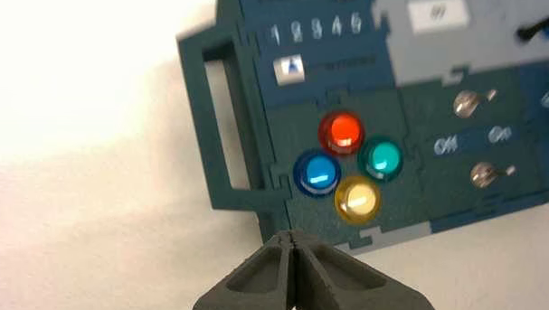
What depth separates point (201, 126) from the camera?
26.4 cm

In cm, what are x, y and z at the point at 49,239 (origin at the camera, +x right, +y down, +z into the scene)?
(-18.3, 6.9, 30.9)

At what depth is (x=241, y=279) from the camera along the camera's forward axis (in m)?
0.093

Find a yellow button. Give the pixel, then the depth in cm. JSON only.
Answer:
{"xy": [356, 199], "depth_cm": 26.5}

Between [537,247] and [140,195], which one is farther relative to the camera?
[537,247]

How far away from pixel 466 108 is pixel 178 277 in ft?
0.870

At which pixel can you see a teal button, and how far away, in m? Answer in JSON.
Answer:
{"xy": [381, 158], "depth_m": 0.271}

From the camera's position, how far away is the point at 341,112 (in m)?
0.276

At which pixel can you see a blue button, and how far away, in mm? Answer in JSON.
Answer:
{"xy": [317, 173], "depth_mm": 262}

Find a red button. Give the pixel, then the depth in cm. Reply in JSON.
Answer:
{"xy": [342, 130], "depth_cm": 26.9}

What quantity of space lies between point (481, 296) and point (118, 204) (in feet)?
1.137

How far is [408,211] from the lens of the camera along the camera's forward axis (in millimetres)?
280

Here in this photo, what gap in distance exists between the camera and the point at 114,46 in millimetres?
343

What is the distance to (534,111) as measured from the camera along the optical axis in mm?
311

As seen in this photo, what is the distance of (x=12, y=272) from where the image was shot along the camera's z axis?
0.985 ft

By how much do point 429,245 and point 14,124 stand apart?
382 millimetres

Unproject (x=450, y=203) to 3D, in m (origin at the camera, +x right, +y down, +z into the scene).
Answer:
(0.129, 0.036, 0.287)

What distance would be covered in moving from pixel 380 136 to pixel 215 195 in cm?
12.4

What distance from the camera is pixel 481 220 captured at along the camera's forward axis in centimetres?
29.0

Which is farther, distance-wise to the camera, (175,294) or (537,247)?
(537,247)
